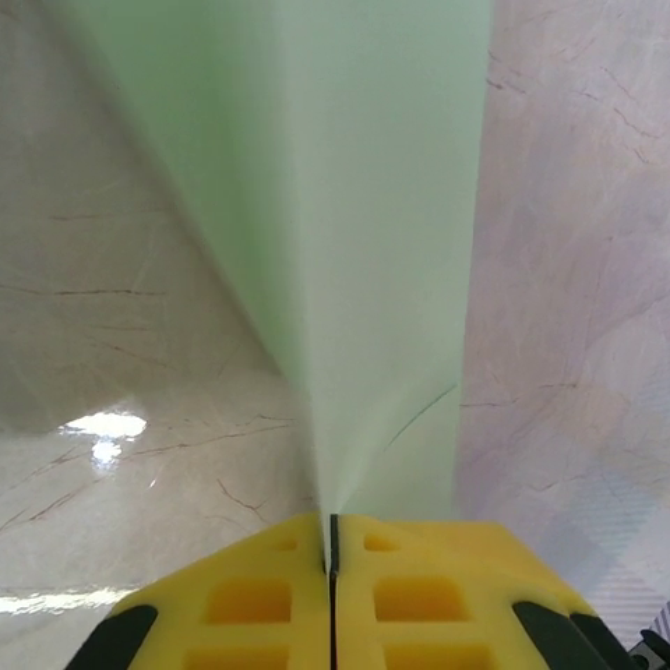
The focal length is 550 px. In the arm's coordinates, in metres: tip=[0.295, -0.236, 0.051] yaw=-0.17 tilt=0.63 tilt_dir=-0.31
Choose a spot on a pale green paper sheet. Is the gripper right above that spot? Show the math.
Pale green paper sheet: pixel (311, 126)
Going straight down, the gripper lands at: (236, 437)
Gap right in the image ≈ 0.022 m
Gap up in the image ≈ 0.061 m
Image right, in the arm's axes = (cos(yaw), sin(yaw)) = (cos(-0.17), sin(-0.17)) = (0.986, -0.169)
Image up, in the arm's axes = (-sin(yaw), cos(yaw)) = (0.169, 0.986)
Move = gap right * image right + gap up * image up = 0.022 * (0.986, -0.169) + 0.061 * (0.169, 0.986) = (0.032, 0.056) m
Target = tip + move = (0.295, -0.236) + (0.032, 0.056) = (0.327, -0.180) m
Length of the move = sqrt(0.032^2 + 0.056^2) = 0.064 m
Lined up (within 0.02 m)? 0.064 >= 0.02, so no
